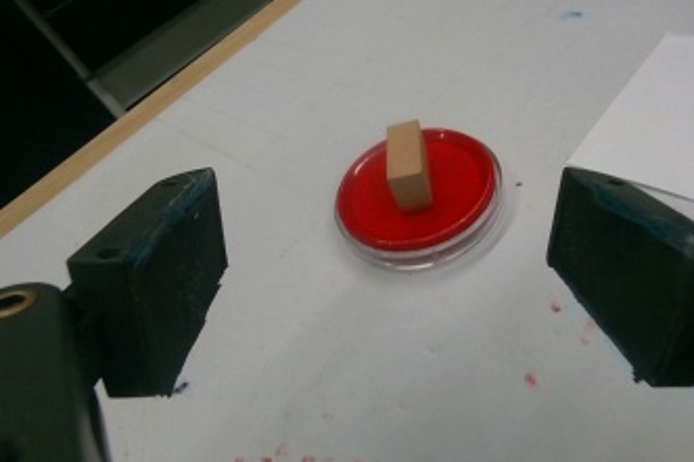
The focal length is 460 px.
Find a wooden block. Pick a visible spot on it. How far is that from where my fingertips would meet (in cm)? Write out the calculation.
Where the fingertips would meet: at (384, 206), depth: about 10.8 cm
Wooden block: at (408, 153), depth: about 19.3 cm
Ahead = object depth - fingertip depth = 19.3 - 10.8 = 8.5 cm
Right of the fingertips: about 1.4 cm
Down from the fingertips: about -2.6 cm
Straight-line distance = sqrt(ahead^2 + right^2 + down^2) = sqrt(8.5^2 + 1.4^2 + (-2.6)^2) = 9.0 cm
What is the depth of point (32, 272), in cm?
29.2
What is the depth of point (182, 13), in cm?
156.6
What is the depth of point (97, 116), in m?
1.504
